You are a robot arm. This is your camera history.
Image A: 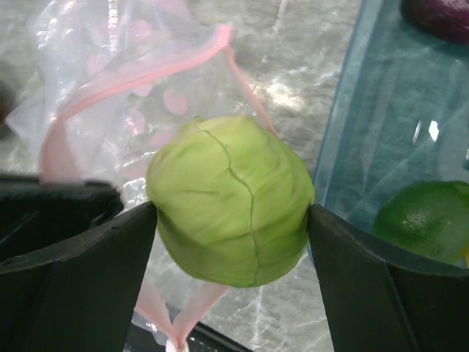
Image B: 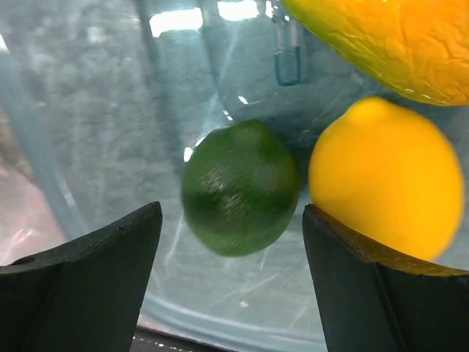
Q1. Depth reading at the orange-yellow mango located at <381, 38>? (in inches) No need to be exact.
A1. approx. 4 inches

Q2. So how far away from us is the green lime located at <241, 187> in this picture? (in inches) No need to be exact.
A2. approx. 6 inches

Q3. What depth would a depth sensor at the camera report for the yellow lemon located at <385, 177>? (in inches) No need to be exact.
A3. approx. 5 inches

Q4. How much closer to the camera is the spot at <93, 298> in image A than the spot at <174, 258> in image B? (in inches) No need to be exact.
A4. 7 inches

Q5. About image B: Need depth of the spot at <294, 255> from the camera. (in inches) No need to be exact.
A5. approx. 9 inches

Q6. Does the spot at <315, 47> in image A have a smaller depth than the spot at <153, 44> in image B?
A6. nope

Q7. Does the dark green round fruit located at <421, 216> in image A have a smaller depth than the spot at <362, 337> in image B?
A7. nope

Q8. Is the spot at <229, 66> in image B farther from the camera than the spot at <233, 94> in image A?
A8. nope

